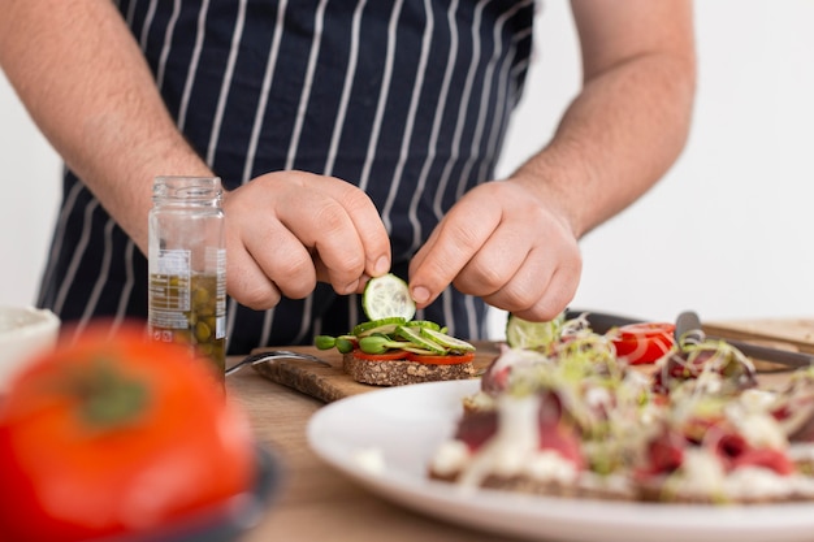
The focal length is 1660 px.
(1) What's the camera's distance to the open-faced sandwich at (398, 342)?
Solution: ~114.1 cm
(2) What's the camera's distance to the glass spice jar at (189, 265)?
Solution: ~100.6 cm
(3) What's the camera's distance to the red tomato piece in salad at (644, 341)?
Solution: ~124.4 cm
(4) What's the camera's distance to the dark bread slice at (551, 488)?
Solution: ~76.8 cm
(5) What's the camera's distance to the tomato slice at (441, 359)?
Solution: ~113.8 cm
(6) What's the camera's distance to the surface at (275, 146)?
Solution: ~144.0 cm
